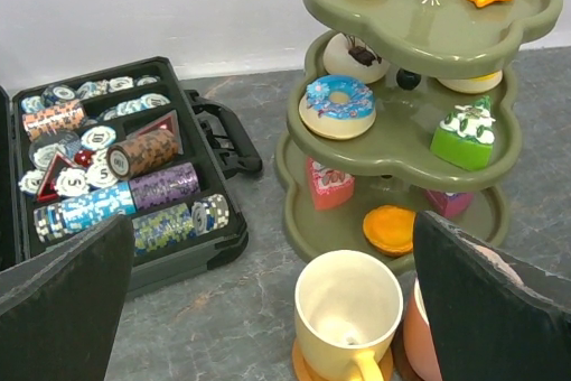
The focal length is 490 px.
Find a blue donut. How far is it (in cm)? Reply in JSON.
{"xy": [330, 84], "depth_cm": 44.8}
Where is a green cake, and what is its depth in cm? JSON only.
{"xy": [462, 140], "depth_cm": 40.4}
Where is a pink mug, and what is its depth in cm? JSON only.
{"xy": [419, 342], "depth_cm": 37.0}
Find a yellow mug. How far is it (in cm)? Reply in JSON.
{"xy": [350, 305], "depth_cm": 41.6}
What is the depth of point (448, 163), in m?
0.423
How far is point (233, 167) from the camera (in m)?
0.543
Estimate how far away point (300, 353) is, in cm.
43.1
